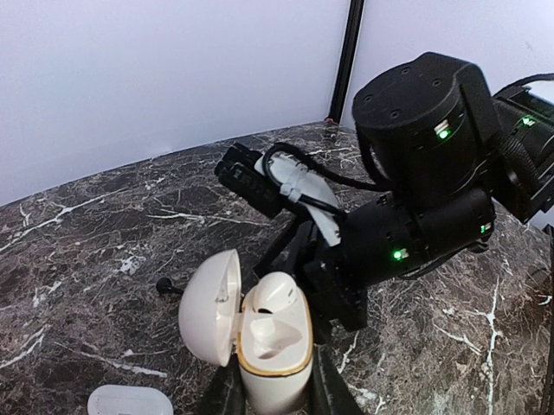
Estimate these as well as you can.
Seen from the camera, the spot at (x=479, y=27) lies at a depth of fifty-one centimetres.
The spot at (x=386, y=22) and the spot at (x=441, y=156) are eighty-one centimetres apart.
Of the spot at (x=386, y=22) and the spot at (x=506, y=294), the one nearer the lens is the spot at (x=506, y=294).
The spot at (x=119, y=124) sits forty-eight centimetres from the camera.
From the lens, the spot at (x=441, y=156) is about twelve centimetres away.
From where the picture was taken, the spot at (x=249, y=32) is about fifty-seven centimetres away.
